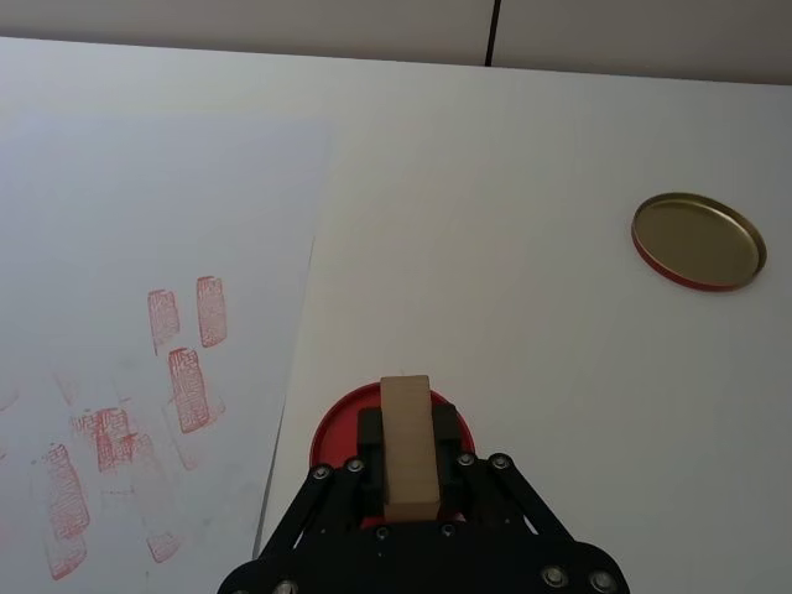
The real-world width of the gold lid is close to 6.5 cm.
The camera's distance to the stamp comes out to 15.9 cm.
From the gold lid at [696, 241] to the stamp at [406, 451] it is 19.1 cm.
